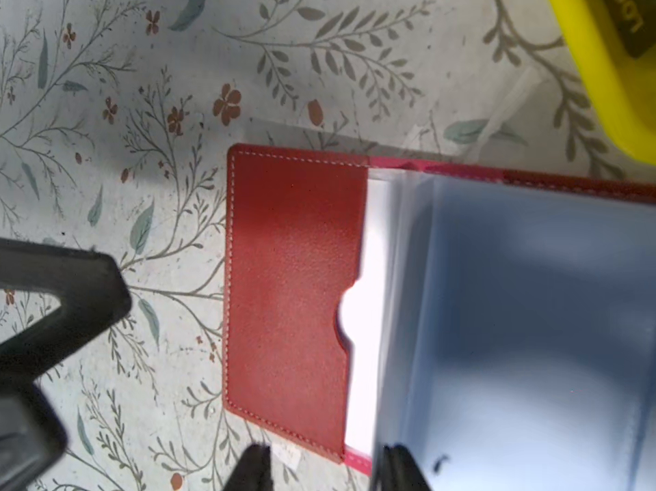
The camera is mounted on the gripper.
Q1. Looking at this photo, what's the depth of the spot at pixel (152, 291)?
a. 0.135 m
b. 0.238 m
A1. b

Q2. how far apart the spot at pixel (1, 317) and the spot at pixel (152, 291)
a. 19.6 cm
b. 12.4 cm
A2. a

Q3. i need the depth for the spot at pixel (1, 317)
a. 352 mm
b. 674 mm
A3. a

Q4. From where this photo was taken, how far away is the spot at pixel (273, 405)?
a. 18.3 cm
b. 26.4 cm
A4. a

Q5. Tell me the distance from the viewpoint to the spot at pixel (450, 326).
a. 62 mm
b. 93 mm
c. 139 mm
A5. c

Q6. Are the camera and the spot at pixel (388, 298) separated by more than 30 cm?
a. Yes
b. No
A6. b

